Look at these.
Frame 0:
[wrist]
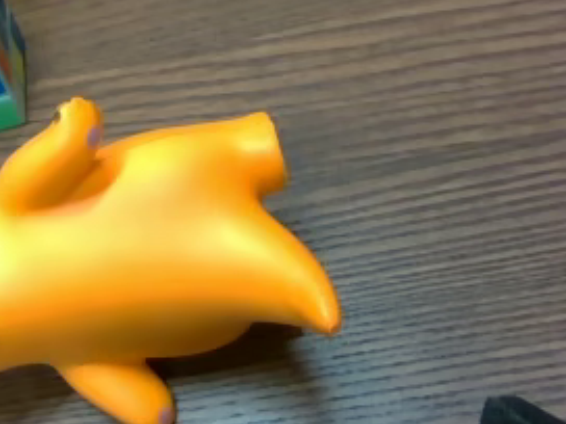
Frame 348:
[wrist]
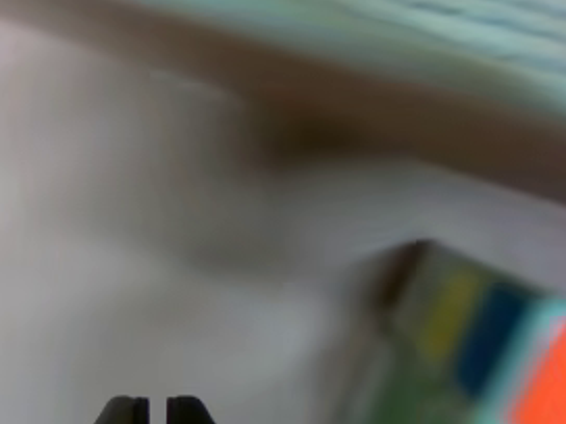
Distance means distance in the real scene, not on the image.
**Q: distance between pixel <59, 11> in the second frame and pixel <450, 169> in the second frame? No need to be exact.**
3 inches.

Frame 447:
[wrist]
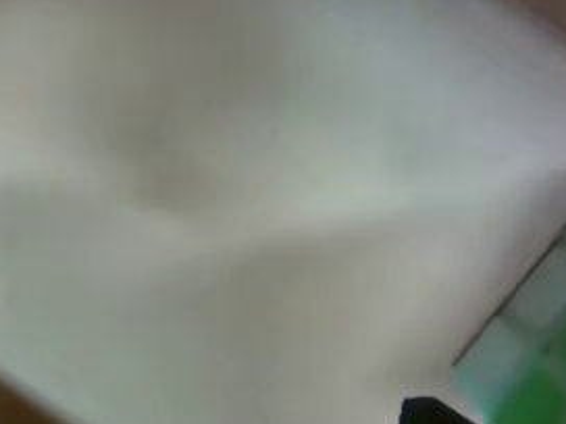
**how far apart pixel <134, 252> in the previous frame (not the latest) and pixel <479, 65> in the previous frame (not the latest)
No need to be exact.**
3 inches.

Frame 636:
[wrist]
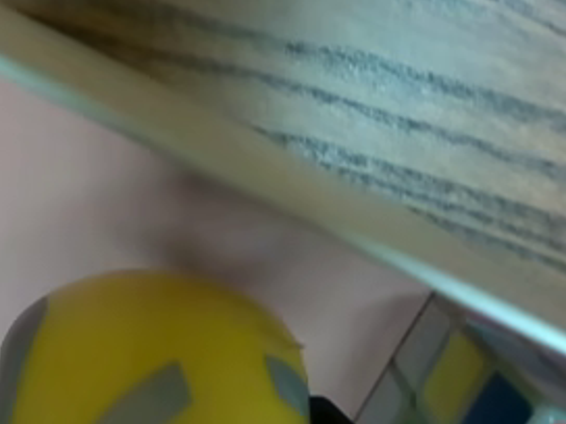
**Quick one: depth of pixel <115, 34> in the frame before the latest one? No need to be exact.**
5 inches.

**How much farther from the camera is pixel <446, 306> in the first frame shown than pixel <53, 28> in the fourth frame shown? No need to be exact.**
3 inches.

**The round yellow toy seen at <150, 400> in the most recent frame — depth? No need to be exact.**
3 inches.

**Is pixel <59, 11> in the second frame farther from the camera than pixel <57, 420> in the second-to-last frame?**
No.

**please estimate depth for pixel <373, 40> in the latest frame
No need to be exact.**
6 inches.

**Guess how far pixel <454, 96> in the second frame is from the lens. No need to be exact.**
6 inches.

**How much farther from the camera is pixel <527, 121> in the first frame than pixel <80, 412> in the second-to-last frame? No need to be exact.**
4 inches.

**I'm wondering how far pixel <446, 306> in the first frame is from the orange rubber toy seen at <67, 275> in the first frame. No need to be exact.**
4 inches.

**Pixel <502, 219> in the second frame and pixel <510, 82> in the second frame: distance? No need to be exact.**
1 inch.

